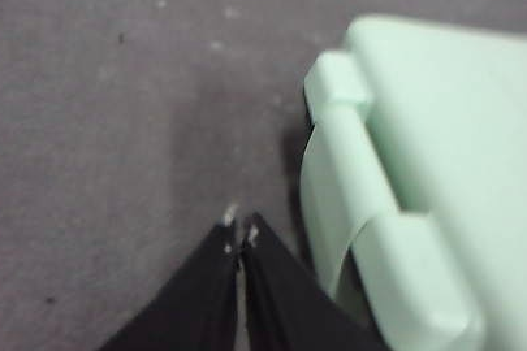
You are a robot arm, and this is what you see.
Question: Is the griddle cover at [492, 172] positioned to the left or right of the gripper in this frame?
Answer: right

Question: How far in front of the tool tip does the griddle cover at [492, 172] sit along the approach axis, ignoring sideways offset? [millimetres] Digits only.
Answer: 102

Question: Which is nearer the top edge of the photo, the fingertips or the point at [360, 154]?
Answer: the point at [360, 154]

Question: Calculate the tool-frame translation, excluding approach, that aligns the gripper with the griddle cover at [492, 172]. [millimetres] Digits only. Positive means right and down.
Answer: (98, 40)

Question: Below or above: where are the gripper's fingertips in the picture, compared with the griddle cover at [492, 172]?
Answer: below

